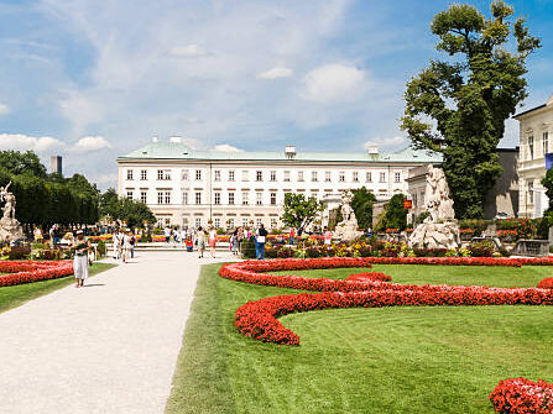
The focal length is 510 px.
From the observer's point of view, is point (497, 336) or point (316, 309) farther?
point (316, 309)

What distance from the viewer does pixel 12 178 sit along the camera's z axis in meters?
49.2

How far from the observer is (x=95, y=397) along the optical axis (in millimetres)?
5063

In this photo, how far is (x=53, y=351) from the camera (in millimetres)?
6906

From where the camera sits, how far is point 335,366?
6167 mm

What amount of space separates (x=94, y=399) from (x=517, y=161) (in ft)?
164

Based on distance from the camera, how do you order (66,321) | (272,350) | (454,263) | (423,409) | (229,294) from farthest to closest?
(454,263)
(229,294)
(66,321)
(272,350)
(423,409)

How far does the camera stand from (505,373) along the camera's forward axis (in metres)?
5.96

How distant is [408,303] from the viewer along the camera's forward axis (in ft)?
36.5

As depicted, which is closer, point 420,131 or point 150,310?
point 150,310

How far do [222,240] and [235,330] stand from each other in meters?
38.2

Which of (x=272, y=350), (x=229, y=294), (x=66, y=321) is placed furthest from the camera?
(x=229, y=294)

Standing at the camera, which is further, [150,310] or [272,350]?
[150,310]

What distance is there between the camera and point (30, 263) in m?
18.9

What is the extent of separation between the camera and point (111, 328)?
8.47 metres

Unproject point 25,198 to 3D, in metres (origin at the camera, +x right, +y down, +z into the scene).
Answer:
(-25.86, -0.88, 51.71)

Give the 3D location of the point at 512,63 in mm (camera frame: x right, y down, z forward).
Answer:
(18650, -11319, 40478)

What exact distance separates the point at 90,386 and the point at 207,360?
5.01ft

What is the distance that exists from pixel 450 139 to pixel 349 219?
15605 millimetres

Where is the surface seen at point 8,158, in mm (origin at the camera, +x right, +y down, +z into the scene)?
(-40700, -7293, 76179)

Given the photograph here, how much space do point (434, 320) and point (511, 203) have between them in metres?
43.2

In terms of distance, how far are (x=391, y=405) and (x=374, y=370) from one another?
3.84ft

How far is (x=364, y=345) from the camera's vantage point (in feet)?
24.2
